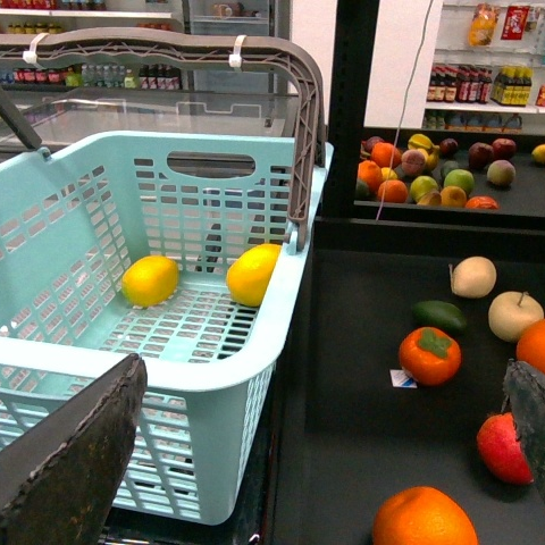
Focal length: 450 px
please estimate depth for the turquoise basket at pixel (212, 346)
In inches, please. 19.4
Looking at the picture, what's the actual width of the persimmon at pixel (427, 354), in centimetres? 8.4
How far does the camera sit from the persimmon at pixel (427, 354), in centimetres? 64.6
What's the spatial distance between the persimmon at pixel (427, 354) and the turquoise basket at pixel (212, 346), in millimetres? 323
